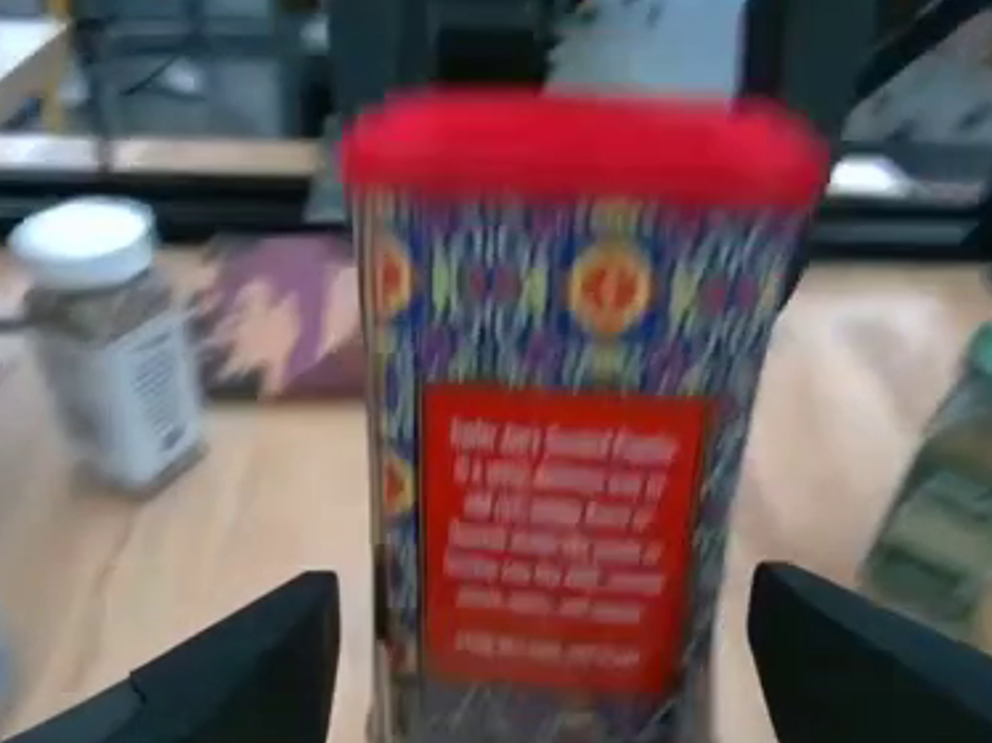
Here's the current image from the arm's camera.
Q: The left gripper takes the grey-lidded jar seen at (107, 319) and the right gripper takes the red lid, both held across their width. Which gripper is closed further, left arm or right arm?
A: right arm
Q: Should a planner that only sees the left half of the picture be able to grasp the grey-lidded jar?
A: yes
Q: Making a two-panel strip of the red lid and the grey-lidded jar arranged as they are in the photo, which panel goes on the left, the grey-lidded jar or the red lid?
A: the grey-lidded jar
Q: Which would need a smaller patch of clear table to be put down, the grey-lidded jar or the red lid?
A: the red lid
